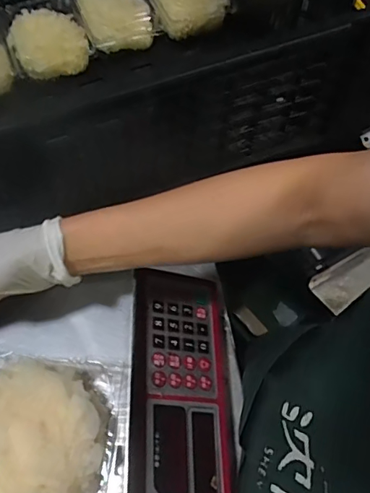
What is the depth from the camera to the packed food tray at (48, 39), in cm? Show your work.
Opposite edges: (7, 44), (88, 44)
Physical span parallel to the image plane ~ 11.8 cm
Span in pixels = 88 - 7 = 81 px
Focal length ~ 470 px
Distance from the camera = focal length * physical span / span in pixels = 470 * 11.8 / 81 = 68.5 cm
